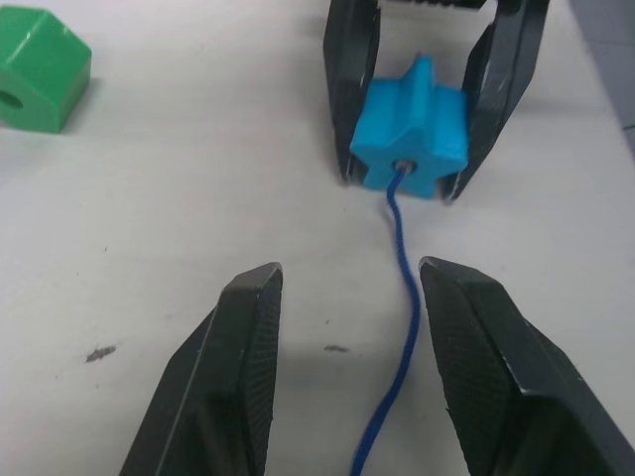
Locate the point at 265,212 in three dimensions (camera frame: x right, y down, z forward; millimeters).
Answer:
(-16, -7, 123)

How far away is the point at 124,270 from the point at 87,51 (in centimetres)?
8.5

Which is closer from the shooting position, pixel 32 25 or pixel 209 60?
pixel 32 25

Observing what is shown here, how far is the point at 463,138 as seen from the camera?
0.362 feet

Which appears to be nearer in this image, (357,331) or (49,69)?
(357,331)

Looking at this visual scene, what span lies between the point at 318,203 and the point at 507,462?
0.275 ft

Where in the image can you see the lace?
(413, 327)

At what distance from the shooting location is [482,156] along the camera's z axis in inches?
4.43

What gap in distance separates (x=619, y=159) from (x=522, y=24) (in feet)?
0.213

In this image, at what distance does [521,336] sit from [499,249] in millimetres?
60

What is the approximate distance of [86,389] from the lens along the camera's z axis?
0.098m

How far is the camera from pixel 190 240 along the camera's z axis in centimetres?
11.8

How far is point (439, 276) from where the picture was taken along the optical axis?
0.085 metres

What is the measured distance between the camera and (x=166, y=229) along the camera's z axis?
0.395 feet

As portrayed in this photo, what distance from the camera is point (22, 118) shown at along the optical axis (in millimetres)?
135

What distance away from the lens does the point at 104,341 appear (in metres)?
0.104

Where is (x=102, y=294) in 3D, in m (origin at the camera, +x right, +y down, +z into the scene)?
(-0.061, 0.017, 0.110)

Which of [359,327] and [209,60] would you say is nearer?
[359,327]
